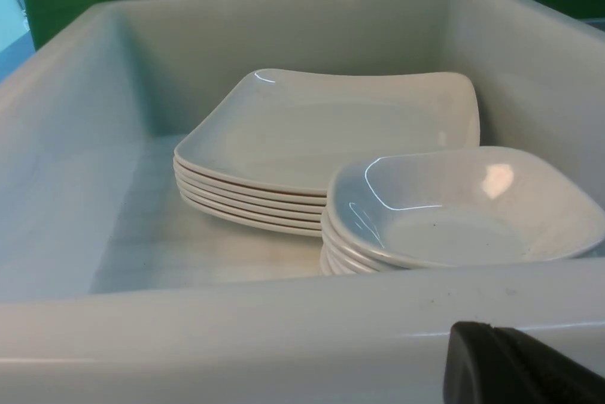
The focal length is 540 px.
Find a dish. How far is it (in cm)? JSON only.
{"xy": [299, 121], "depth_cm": 50.6}
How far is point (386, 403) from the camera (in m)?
0.147
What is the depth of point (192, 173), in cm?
40.4
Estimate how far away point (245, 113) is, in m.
0.507
